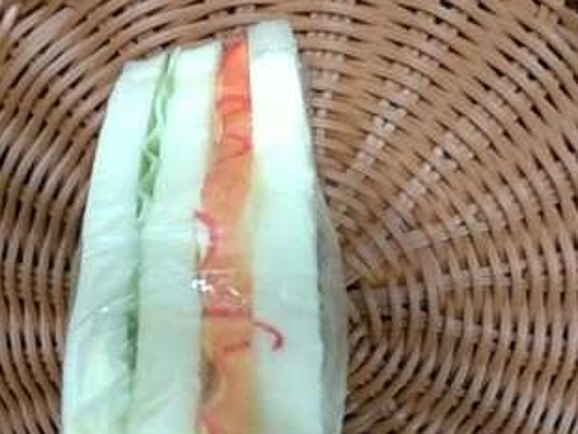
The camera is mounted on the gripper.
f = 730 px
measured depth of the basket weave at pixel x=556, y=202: 201 millimeters
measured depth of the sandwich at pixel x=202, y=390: 126 millimeters
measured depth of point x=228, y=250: 140 millimeters
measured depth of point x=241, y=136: 155 millimeters
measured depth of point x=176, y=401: 125 millimeters
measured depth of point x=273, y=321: 132 millimeters
